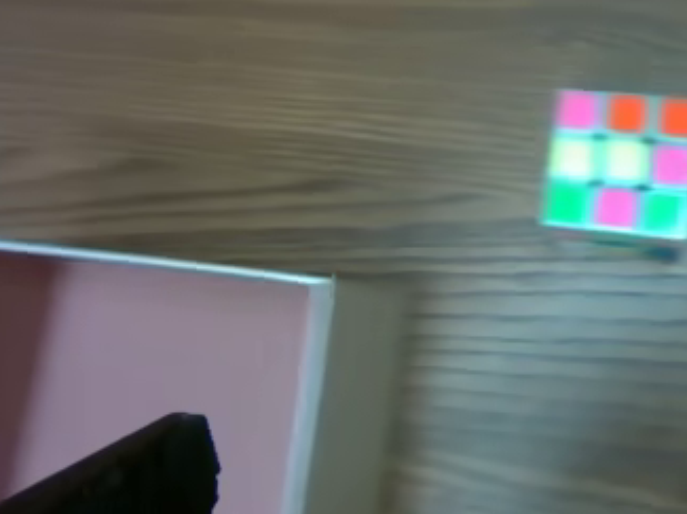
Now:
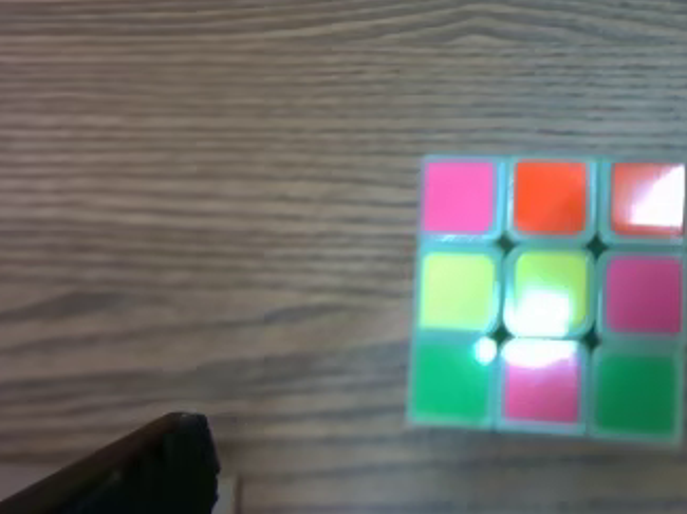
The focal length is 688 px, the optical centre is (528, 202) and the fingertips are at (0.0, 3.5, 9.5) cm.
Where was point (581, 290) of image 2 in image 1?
[641, 162]
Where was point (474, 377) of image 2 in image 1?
[580, 202]
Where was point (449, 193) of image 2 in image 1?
[571, 108]
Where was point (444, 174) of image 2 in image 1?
[569, 98]
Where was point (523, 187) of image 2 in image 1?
[613, 107]
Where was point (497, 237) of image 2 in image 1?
[597, 133]
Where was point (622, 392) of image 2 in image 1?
[657, 213]
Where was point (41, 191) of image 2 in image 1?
[300, 116]
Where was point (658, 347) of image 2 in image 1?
[677, 192]
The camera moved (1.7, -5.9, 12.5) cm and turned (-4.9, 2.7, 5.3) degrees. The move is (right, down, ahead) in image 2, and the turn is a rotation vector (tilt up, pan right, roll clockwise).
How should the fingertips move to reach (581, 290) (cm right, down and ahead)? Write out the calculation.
Same point in image 1: (641, 162)
Lens distortion: small
Corrected for the turn = (641, 162) rotated by (4.9, -2.7, -5.3) degrees = (602, 94)
Disparity in y = 94 − 290 = -196 px
Pixels from centre = 94 − 202 = -108 px
Depth = (focal length × move down − pixels from centre × move ahead) ÷ disparity = (688 × (-5.9) − (-108) × 12.5) ÷ (-196) = (-4059.2 − (-1350)) ÷ (-196) = -2709.2 ÷ (-196) = 13.8 cm
Right of the camera = (x − centre x) × depth ÷ focal length = (581 − 528) × 13.8 ÷ 688 = 1.1 cm
Down from the camera = (y − centre y) × depth ÷ focal length = (290 − 202) × 13.8 ÷ 688 = 1.8 cm
From the fingertips = (right, down, depth) − fingertips = (1.1, 1.8, 13.8) − (0.0, 3.5, 9.5) = (1.1, -1.7, 4.3) cm
If I closed now, would that point be between the fingertips? no
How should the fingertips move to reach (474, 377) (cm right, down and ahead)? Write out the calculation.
Same point in image 1: (580, 202)
Lens distortion: small
Corrected for the turn = (580, 202) rotated by (4.9, -2.7, -5.3) degrees = (545, 140)
Disparity in y = 140 − 377 = -237 px
Pixels from centre = 140 − 202 = -62 px
Depth = (focal length × move down − pixels from centre × move ahead) ÷ disparity = (688 × (-5.9) − (-62) × 12.5) ÷ (-237) = (-4059.2 − (-775)) ÷ (-237) = -3284.2 ÷ (-237) = 13.9 cm
Right of the camera = (x − centre x) × depth ÷ focal length = (474 − 528) × 13.9 ÷ 688 = -1.1 cm
Down from the camera = (y − centre y) × depth ÷ focal length = (377 − 202) × 13.9 ÷ 688 = 3.5 cm
From the fingertips = (right, down, depth) − fingertips = (-1.1, 3.5, 13.9) − (0.0, 3.5, 9.5) = (-1.1, 0.0, 4.4) cm
If I closed now, would that point be between the fingertips? no
